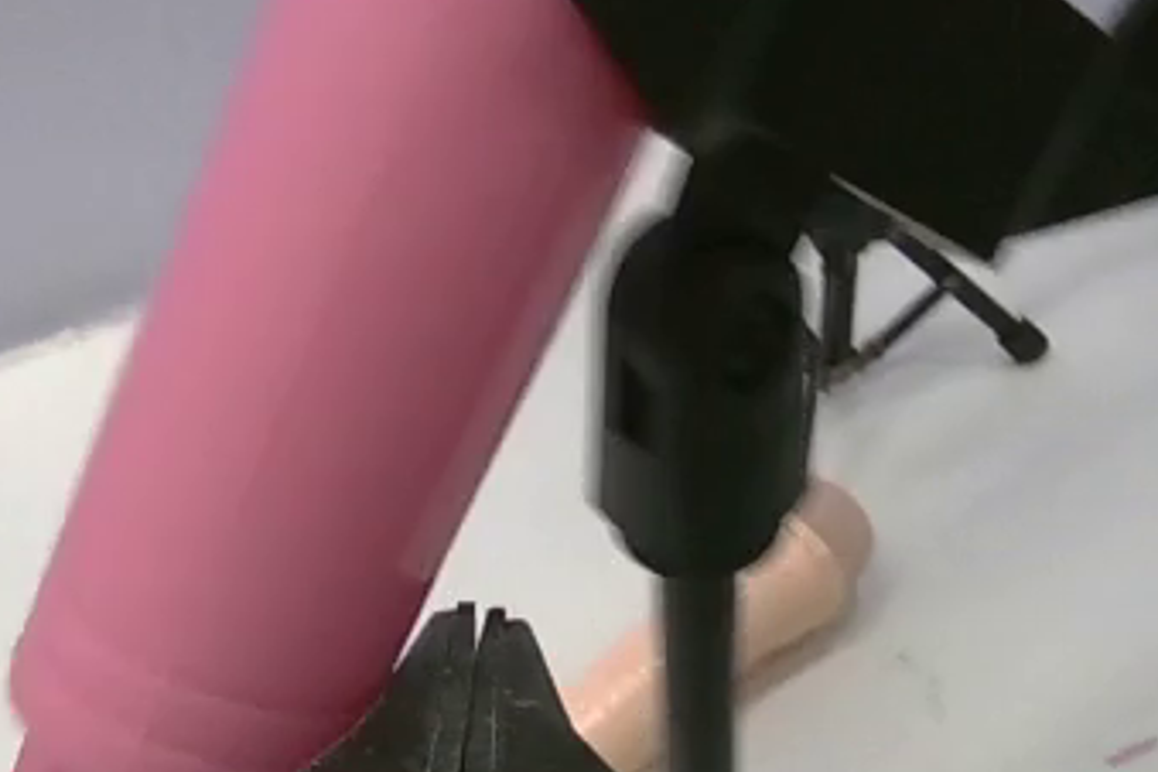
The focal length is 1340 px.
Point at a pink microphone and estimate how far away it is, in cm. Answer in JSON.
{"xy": [428, 141], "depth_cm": 9.7}
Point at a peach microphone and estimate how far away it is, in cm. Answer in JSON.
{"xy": [797, 589], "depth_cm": 43.2}
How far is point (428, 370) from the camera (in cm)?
10.4
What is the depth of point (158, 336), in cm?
10.6
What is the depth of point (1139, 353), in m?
0.564
